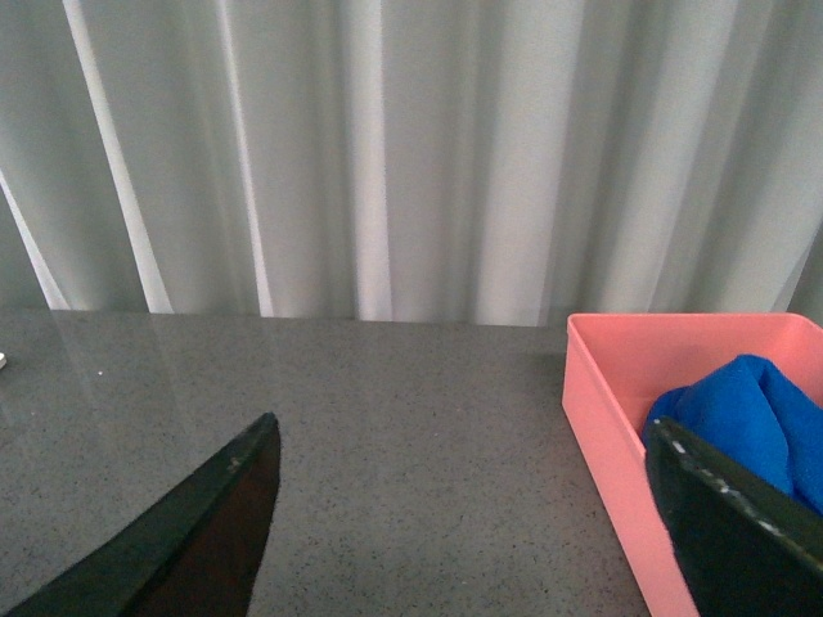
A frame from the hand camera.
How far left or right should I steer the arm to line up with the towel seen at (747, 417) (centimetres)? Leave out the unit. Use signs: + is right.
25.8
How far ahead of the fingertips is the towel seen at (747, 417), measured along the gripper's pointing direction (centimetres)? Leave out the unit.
23.3
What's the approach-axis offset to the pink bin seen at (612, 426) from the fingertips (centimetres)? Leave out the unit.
22.4
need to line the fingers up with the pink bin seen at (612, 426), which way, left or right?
right
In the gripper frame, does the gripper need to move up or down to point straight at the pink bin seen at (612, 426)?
down
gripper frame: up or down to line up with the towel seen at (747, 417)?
down
